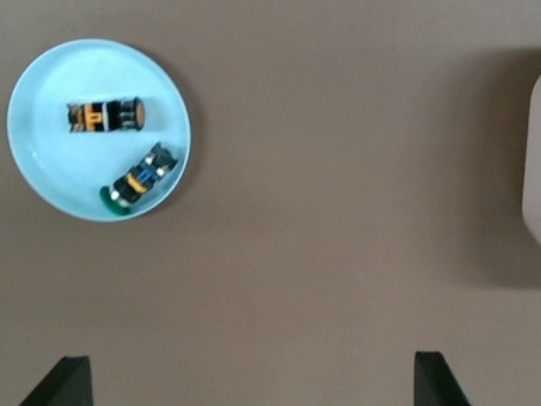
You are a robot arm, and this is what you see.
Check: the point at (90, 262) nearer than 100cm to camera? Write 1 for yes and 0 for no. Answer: 1
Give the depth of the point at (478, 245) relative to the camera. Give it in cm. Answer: 57.5cm
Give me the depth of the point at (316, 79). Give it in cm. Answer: 53.4cm
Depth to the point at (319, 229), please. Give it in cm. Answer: 58.2cm
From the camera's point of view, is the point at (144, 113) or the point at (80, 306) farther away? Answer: The point at (80, 306)
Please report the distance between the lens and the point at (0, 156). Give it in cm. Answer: 58.4cm
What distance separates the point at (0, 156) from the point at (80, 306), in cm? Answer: 18.7cm
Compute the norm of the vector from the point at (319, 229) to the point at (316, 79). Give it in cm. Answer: 15.9cm
